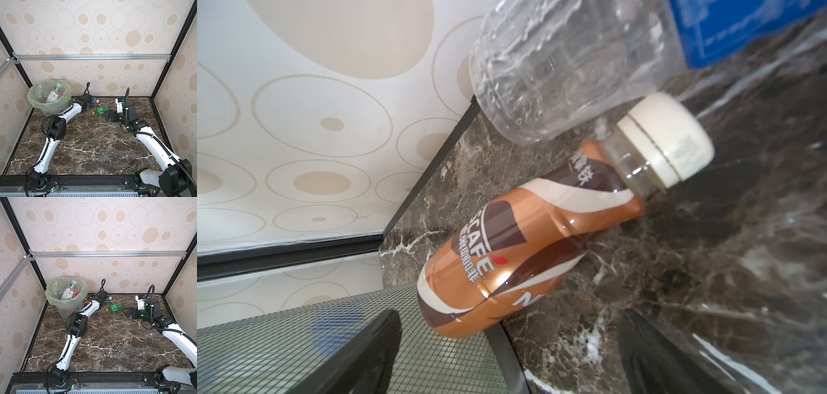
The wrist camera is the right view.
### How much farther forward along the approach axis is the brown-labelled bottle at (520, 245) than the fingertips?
1.9 centimeters

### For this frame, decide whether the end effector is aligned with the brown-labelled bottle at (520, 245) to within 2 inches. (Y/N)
Y

